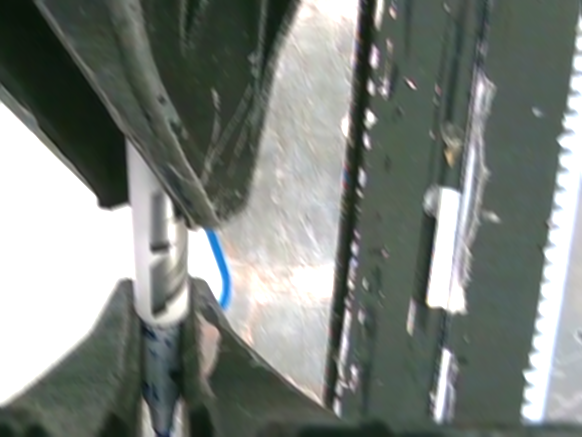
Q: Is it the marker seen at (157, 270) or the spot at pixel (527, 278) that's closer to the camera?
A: It's the marker seen at (157, 270).
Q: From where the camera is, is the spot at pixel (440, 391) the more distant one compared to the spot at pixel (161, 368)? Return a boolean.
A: True
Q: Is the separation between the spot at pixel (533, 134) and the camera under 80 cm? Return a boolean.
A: True
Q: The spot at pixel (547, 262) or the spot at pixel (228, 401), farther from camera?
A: The farther one is the spot at pixel (547, 262).
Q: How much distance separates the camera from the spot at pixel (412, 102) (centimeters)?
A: 36.9 cm or so.
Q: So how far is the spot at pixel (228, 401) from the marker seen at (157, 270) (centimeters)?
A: Estimated: 3.3 cm.
